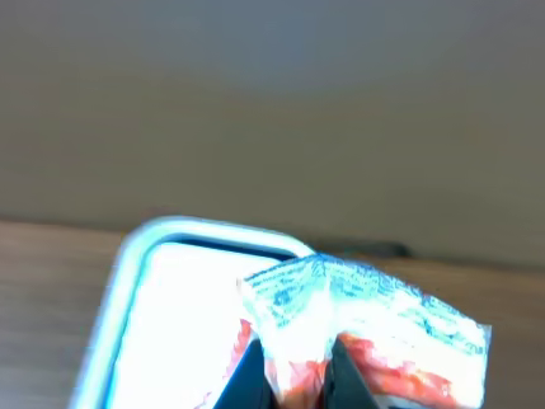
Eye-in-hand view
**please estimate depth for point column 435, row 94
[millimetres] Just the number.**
190

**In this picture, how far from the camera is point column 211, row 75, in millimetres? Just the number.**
194

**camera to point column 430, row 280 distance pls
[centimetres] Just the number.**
28.6

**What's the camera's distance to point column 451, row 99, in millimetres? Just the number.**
191

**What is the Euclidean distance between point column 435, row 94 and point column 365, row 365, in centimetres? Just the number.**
14.2

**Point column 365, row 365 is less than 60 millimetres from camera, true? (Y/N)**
N

